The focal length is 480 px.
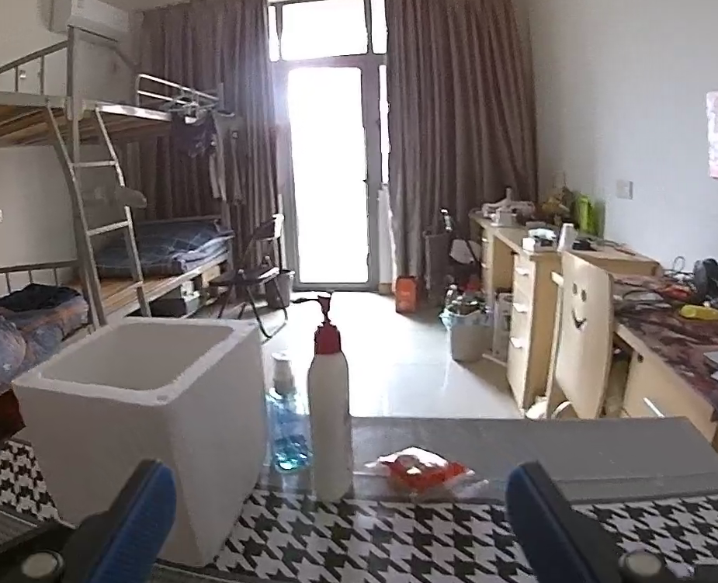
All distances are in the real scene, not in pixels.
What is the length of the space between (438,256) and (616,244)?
143.2 centimetres

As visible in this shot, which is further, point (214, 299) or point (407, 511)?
point (214, 299)

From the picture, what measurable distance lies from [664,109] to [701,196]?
435mm

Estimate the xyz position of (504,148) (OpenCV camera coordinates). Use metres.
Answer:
(1.163, -1.155, 3.576)

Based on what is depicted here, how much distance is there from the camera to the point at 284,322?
3.305 m

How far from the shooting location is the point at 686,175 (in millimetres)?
1432

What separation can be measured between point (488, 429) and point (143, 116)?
102.00 inches

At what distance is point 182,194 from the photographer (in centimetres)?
385.5

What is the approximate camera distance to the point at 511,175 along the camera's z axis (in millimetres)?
3607

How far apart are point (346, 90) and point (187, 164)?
1476 millimetres

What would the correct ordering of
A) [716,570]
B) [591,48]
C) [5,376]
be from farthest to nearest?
[591,48], [5,376], [716,570]

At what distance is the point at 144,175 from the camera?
12.639 ft

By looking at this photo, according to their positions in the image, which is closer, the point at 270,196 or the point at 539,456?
the point at 539,456

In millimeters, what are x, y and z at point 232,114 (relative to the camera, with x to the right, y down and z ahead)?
(-969, -1403, 3467)

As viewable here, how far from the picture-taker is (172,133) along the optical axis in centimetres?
283.0

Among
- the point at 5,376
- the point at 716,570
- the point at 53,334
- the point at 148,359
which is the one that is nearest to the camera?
the point at 716,570

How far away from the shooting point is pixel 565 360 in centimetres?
129.8

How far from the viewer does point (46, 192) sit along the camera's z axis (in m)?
2.747

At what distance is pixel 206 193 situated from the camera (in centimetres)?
380.6

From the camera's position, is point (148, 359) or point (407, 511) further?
point (148, 359)

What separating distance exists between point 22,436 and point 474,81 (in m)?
3.765

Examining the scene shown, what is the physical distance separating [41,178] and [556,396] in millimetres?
3289

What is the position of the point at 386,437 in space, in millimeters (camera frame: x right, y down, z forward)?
(33, 170, 538)
